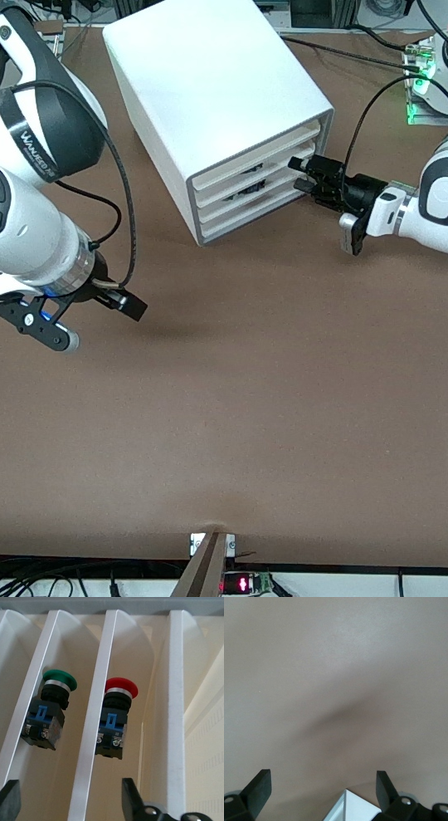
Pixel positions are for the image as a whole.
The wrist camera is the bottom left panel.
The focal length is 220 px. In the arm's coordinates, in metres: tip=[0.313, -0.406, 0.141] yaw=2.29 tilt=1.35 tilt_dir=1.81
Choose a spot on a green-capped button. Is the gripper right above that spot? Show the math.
Green-capped button: pixel (55, 707)
Spot straight below the gripper: (71, 787)
Offset right in the image ≈ 0.063 m (measured in the arm's xy plane; from this camera angle, the point appears left of the landing spot)
Offset up in the image ≈ 0.026 m
Image right, in the arm's axes = (cos(yaw), sin(yaw)) = (cos(2.29), sin(2.29)) = (-0.659, 0.752)
Image up, in the arm's axes = (-sin(yaw), cos(yaw)) = (-0.752, -0.659)
Move = offset right · image right + offset up · image up = 0.063 · (-0.659, 0.752) + 0.026 · (-0.752, -0.659) = (-0.061, 0.030) m
Target = tip + move = (0.313, -0.406) + (-0.061, 0.030) = (0.252, -0.376) m
Distance to move = √((-0.061)² + 0.030²) = 0.068 m
Lined up (within 0.02 m)? 0.068 ≥ 0.02, so no
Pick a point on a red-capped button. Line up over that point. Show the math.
Red-capped button: pixel (119, 713)
Spot straight below the gripper: (71, 787)
Offset right in the image ≈ 0.077 m
Offset up in the image ≈ 0.019 m
Image right, in the arm's axes = (cos(yaw), sin(yaw)) = (cos(2.29), sin(2.29)) = (-0.659, 0.752)
Image up, in the arm's axes = (-sin(yaw), cos(yaw)) = (-0.752, -0.659)
Move = offset right · image right + offset up · image up = 0.077 · (-0.659, 0.752) + 0.019 · (-0.752, -0.659) = (-0.065, 0.045) m
Target = tip + move = (0.313, -0.406) + (-0.065, 0.045) = (0.248, -0.361) m
Distance to move = √((-0.065)² + 0.045²) = 0.079 m
Lined up before the move (within 0.02 m)? 0.079 ≥ 0.02, so no
